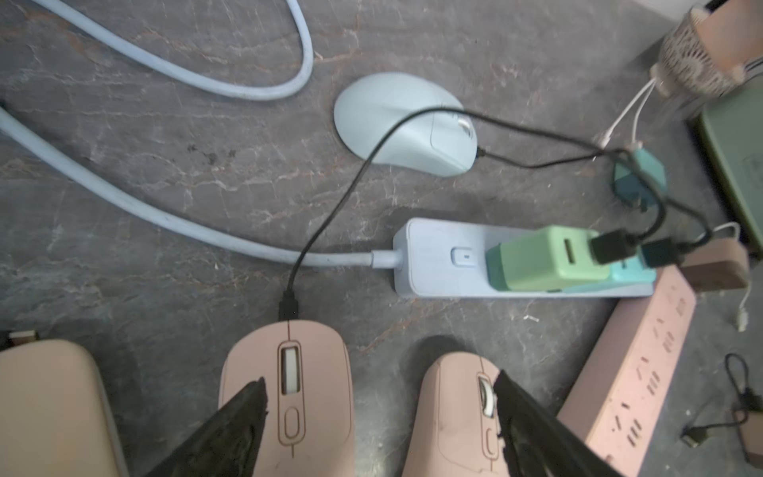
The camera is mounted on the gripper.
Pulling a string tight with the blue power strip @ (438, 264) as the anchor and the pink wireless mouse @ (309, 363) as the far end, which way does it stretch in the image, right or left?

left

Compared with the pink wireless mouse @ (309, 363), does the blue power strip @ (438, 264) have more room between it and the photo's bottom edge?

yes

If you rotated the image a half turn, which side of the pink wireless mouse @ (309, 363) would the blue power strip @ (438, 264) be on, right or left?

left

If you slide a sheet of paper down over the printed photo from its top edge, which of the blue power strip @ (438, 264) or the pink wireless mouse @ (309, 363) gets hidden first?

the blue power strip

